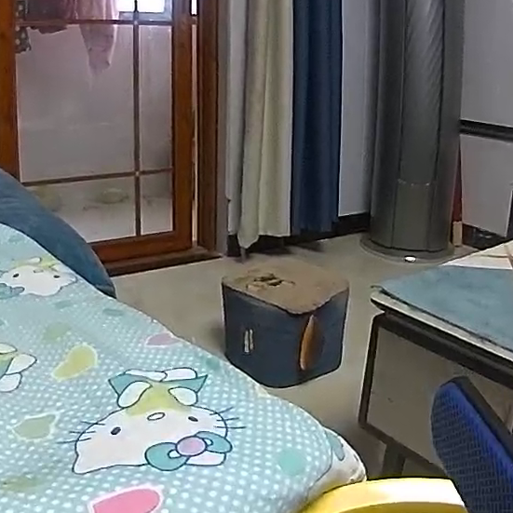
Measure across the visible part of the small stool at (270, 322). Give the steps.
Actual size ~ 32.2 cm
Endpoints: (222, 322), (345, 322)
Size in pixels = 345 - 222 = 123 px
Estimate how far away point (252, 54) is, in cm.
214.0
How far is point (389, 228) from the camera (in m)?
2.411
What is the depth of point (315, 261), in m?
2.297
